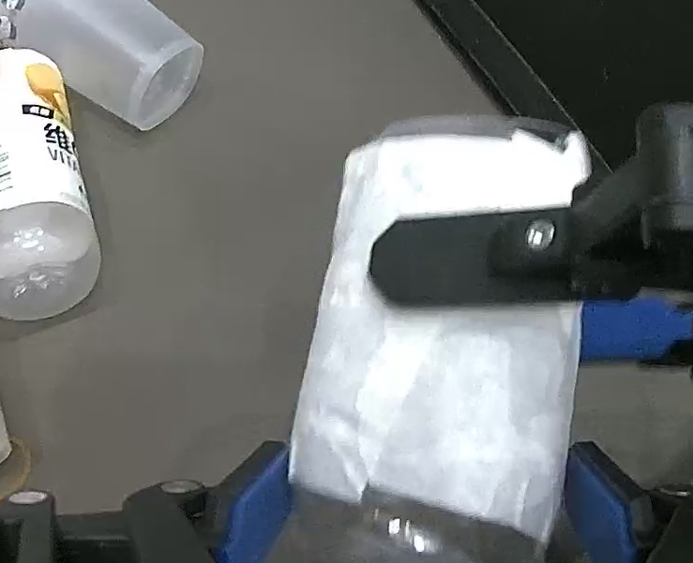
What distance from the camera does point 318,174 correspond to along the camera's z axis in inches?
14.55

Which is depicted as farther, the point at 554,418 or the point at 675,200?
the point at 554,418

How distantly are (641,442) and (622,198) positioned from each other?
24.1 cm

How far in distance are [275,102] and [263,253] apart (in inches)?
4.00

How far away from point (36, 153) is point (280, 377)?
0.154 meters

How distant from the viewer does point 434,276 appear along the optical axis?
13.5 cm

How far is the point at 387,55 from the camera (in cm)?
41.6

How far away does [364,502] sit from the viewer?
0.433ft

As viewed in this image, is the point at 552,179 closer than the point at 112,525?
No

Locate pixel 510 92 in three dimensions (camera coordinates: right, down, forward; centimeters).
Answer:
(9.4, -11.1, 39.2)

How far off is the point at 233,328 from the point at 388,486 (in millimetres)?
201

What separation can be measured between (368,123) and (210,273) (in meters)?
0.127

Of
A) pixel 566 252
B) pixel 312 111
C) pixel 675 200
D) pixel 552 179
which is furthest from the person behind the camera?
pixel 312 111

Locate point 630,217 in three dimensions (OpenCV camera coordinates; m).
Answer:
(0.042, -0.010, 0.097)

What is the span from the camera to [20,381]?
11.67 inches

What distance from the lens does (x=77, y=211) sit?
298 mm

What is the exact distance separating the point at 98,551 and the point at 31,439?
0.723 ft

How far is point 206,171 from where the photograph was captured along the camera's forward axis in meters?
0.365

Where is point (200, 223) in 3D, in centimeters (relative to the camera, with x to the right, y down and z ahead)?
(-7.4, -2.9, 34.9)

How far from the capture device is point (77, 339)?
31.0 cm

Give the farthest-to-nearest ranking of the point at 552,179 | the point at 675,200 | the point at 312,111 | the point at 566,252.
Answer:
the point at 312,111 > the point at 552,179 > the point at 566,252 > the point at 675,200

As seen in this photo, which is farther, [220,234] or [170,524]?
[220,234]

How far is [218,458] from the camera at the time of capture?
29.0 centimetres
